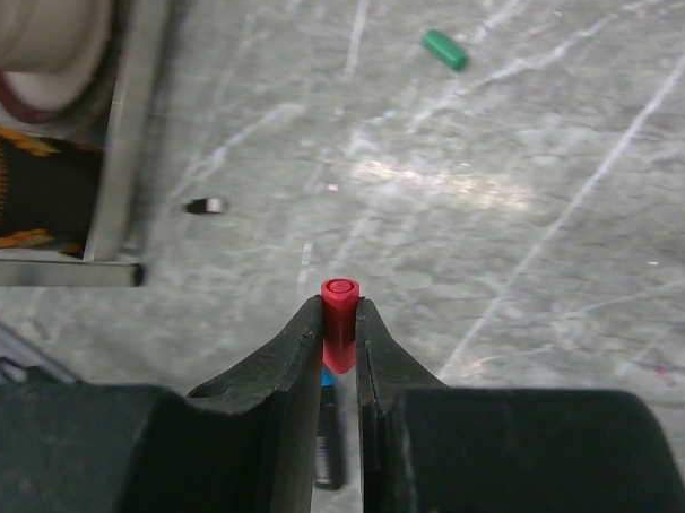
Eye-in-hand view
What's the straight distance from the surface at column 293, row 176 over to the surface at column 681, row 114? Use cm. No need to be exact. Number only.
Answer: 24
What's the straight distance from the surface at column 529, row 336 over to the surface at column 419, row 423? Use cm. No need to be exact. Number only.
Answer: 24
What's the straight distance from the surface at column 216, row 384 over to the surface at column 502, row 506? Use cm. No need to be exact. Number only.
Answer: 6
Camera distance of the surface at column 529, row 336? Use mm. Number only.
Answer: 253
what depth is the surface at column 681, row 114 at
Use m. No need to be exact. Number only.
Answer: 0.22
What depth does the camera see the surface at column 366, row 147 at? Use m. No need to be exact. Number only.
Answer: 0.31
